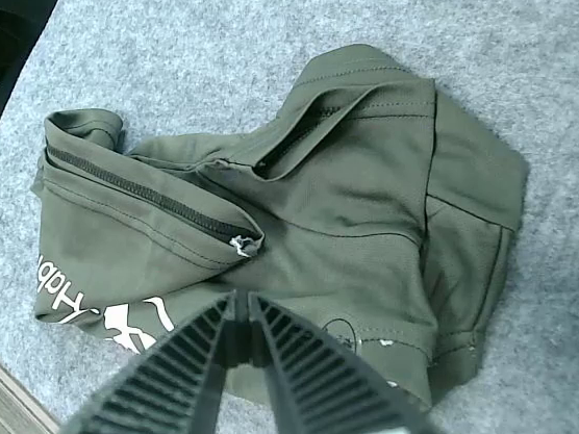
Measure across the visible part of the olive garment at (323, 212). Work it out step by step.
Real size ≈ 26.2 cm
Edge pixels: (40, 159), (508, 247)
Apparent size = √((508 - 40)² + (247 - 159)²) = 476 px
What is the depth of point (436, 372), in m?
0.208
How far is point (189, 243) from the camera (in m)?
0.245
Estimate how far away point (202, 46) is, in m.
0.306
